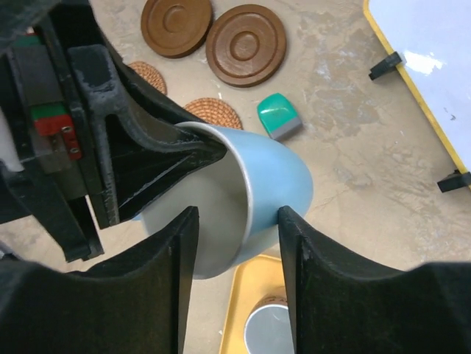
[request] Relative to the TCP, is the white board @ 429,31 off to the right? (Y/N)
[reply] Y
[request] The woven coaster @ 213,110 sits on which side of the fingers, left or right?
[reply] Confirmed: left.
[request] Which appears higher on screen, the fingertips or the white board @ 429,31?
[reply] In the image, the white board @ 429,31 appears higher than the fingertips.
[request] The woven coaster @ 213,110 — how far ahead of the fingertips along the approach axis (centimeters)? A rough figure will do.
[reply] 24cm or so.
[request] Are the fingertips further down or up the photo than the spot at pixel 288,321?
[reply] In the photo, the fingertips appear further up.
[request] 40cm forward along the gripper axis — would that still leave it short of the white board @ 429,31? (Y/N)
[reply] N
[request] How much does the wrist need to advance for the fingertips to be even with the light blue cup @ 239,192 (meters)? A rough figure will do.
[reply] The light blue cup @ 239,192 is 0.04m ahead.
